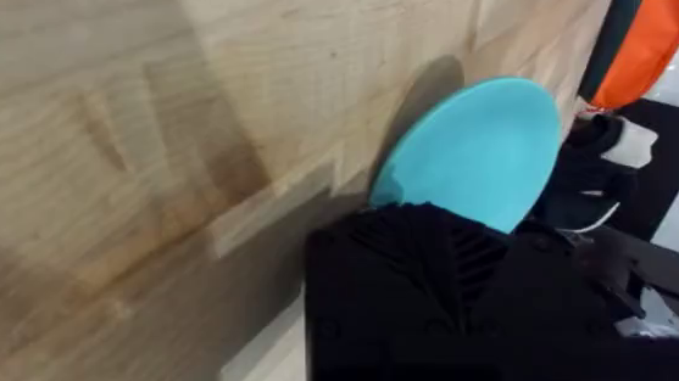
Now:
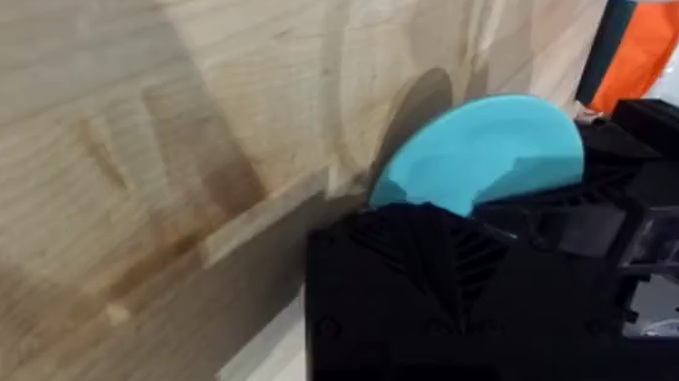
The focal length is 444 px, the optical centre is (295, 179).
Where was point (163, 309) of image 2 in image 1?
[162, 297]
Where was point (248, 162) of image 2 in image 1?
[252, 146]
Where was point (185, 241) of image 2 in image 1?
[186, 227]
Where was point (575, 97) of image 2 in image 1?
[578, 92]
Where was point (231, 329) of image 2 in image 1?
[230, 318]
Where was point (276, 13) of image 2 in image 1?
out of view
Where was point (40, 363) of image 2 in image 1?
[34, 350]
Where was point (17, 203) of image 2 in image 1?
[10, 182]
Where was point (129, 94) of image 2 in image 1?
[130, 69]
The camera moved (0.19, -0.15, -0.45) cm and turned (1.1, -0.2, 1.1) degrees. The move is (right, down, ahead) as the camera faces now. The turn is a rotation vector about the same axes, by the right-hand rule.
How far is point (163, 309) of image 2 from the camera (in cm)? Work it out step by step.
Match in image 1: (162, 297)
Lens distortion: small
Corrected for the turn = (162, 297) rotated by (-1.1, 0.2, -1.1) degrees = (165, 309)
Disparity in x = 165 − 163 = 2 px, too small to triangulate
Depth ≈ 11.9 cm
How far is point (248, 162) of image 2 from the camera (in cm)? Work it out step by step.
Match in image 1: (252, 146)
Lens distortion: small
Corrected for the turn = (252, 146) rotated by (-1.1, 0.2, -1.1) degrees = (253, 155)
Disparity in y = 155 − 162 = -7 px, too small to triangulate
Depth ≈ 12.6 cm
